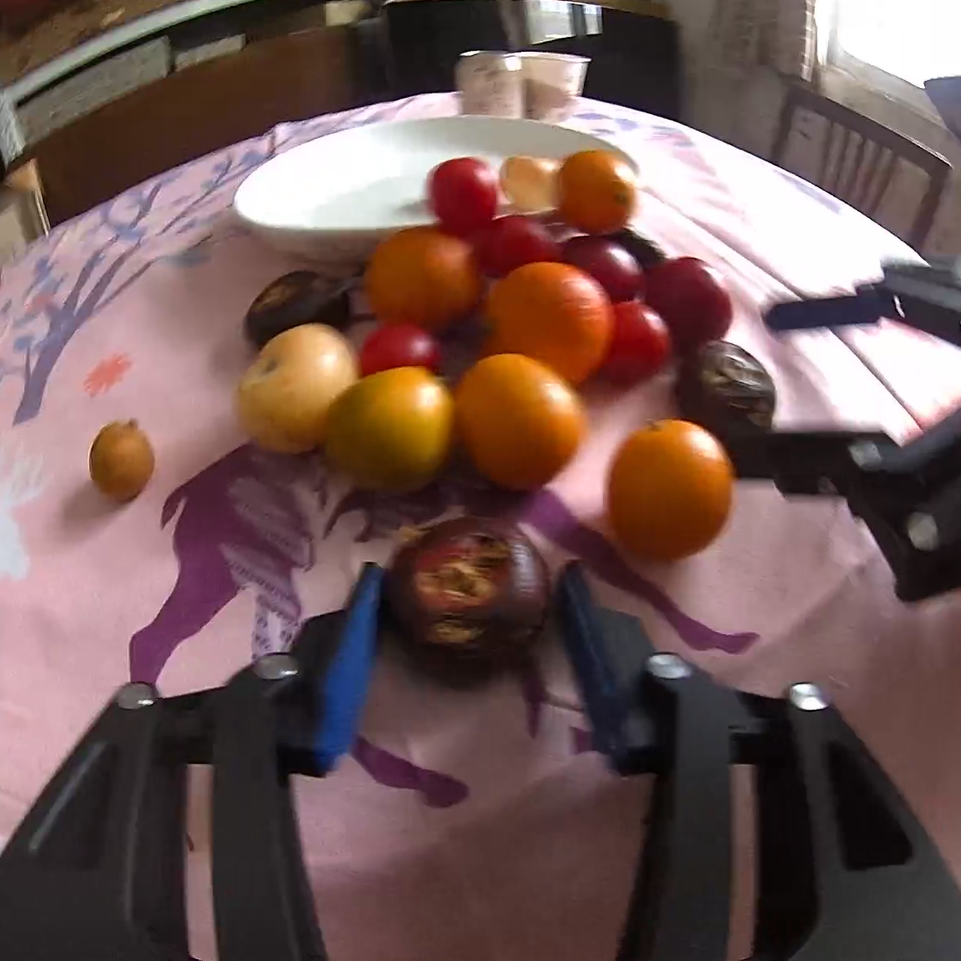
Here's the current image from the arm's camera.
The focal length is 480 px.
est. distance the small brown fruit at (122, 459) to the dark purple fruit at (470, 608) (millimeters)	129
the small brown fruit at (122, 459) distance to camera (millimeters)	136
the dark purple fruit at (470, 608) est. width (millimeters)	38
viewer distance to the dark purple fruit at (470, 608) (millimeters)	102
